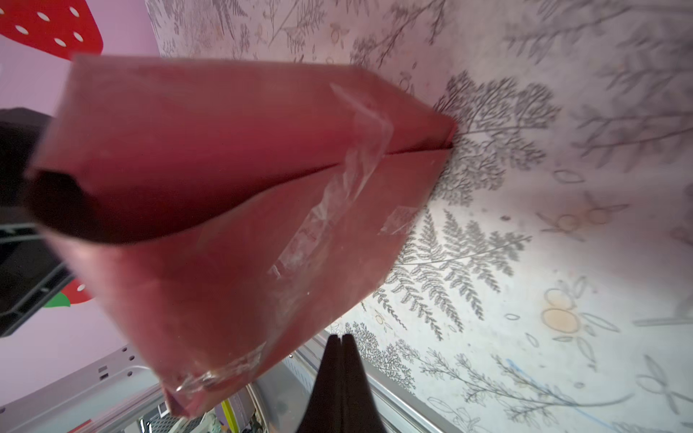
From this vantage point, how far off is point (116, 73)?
0.069 m.
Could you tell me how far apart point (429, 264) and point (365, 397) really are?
0.104 m.
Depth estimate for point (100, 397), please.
0.305 m.
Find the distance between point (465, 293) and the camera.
0.141 m.
